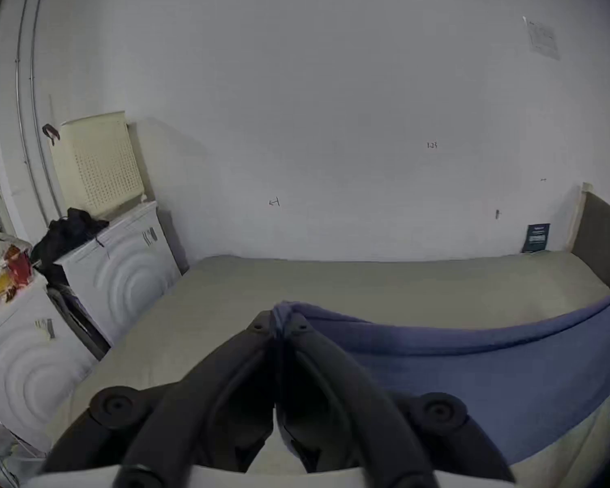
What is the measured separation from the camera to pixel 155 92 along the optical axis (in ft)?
2.496

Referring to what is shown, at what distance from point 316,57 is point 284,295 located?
866 mm

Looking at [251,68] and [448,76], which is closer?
[448,76]

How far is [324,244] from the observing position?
1004mm

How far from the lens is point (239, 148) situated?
852mm

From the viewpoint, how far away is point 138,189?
929mm

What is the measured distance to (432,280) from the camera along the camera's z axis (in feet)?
2.564

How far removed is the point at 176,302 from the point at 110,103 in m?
1.176

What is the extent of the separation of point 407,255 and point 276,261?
1.919ft

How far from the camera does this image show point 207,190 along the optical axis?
989 millimetres

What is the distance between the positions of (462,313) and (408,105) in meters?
0.713

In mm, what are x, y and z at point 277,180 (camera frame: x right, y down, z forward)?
(-110, -256, 895)

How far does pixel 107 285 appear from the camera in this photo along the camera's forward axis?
682 millimetres

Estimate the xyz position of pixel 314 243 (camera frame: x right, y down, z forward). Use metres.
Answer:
(0.042, -0.003, 1.011)

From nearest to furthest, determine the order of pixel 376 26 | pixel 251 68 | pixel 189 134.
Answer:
pixel 376 26 → pixel 251 68 → pixel 189 134

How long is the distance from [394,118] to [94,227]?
47.97 inches

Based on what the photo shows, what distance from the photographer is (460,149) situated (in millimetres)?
684

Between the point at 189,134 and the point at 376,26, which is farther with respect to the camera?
the point at 189,134

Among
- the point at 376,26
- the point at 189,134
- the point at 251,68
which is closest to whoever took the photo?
the point at 376,26

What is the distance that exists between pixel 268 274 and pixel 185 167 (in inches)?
25.19

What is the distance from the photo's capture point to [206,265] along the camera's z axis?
3.451 ft

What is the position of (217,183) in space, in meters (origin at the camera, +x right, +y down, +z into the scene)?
(-0.394, -0.271, 0.957)
